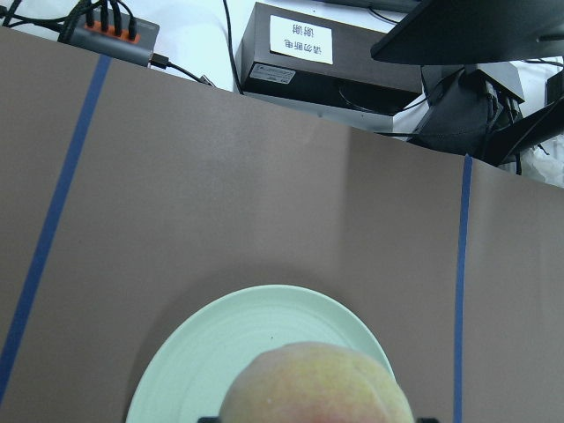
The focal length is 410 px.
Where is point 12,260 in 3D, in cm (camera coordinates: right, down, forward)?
(-20.8, 3.9, 31.3)

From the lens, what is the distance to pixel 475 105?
56.9 centimetres

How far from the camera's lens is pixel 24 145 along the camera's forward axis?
334 mm

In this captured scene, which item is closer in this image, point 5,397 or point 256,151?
point 5,397

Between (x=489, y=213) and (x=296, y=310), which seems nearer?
(x=296, y=310)

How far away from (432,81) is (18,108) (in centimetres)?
51.3

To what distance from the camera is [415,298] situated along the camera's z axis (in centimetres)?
42.0

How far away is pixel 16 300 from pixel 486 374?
0.446 metres

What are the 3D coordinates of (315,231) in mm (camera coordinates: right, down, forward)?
(33, 21, 401)

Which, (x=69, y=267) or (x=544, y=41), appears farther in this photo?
(x=544, y=41)

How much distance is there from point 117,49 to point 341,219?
30.5 centimetres

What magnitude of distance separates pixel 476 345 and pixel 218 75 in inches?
16.75

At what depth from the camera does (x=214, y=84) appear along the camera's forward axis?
494 millimetres

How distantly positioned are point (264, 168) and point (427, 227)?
0.629 ft

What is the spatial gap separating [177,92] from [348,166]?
0.187m

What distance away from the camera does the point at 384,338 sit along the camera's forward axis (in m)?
0.398

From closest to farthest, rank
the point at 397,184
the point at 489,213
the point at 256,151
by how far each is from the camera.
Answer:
the point at 256,151
the point at 397,184
the point at 489,213

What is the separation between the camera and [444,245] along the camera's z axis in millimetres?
446

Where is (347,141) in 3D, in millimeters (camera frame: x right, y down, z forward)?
(70, -74, 436)

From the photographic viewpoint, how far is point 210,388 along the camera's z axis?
331mm

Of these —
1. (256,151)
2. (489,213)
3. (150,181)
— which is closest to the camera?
(150,181)

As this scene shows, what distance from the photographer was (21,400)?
0.295m

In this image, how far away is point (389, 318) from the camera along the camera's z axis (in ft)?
1.328
